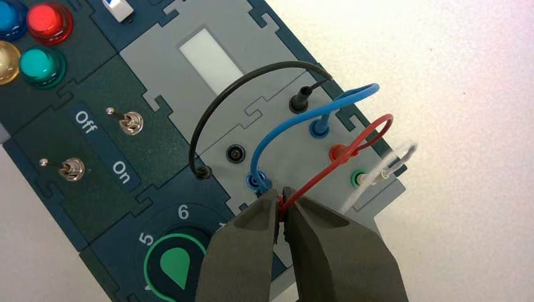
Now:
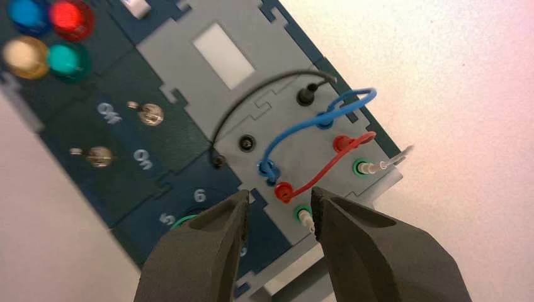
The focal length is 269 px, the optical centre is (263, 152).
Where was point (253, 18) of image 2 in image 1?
[243, 23]
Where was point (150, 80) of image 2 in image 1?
[132, 87]
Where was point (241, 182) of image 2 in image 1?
[230, 197]
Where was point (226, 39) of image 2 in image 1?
[214, 45]
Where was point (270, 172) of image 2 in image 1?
[261, 185]
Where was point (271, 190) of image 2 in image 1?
hidden
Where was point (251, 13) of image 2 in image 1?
[241, 18]
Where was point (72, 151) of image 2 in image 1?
[41, 162]
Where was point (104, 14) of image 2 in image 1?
[85, 18]
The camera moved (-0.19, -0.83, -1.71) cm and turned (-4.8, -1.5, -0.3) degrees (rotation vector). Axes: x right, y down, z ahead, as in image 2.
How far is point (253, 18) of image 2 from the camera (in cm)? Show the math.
Same point in image 1: (243, 23)
Lens distortion: small
With the camera's turn undone = (243, 23) rotated by (4.8, 1.5, 0.3) degrees = (250, -6)
Parallax in y = -6 − 18 = -24 px
Pixels from centre = -6 − 152 = -158 px
Depth = (focal length × move down − pixels from centre × move ahead) / parallax = (269 × (-0.83) − (-158) × (-1.71)) / (-24) = (-223.27 − 270.18) / (-24) = -493.45 / (-24) = 20.6 cm
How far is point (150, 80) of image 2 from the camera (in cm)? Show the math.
Same point in image 1: (132, 87)
Lens distortion: small
With the camera's turn undone = (132, 87) rotated by (4.8, 1.5, 0.3) degrees = (138, 63)
Parallax in y = 63 − 80 = -17 px
Pixels from centre = 63 − 152 = -89 px
Depth = (focal length × move down − pixels from centre × move ahead) / parallax = (269 × (-0.83) − (-89) × (-1.71)) / (-17) = (-223.27 − 152.19) / (-17) = -375.46 / (-17) = 22.1 cm
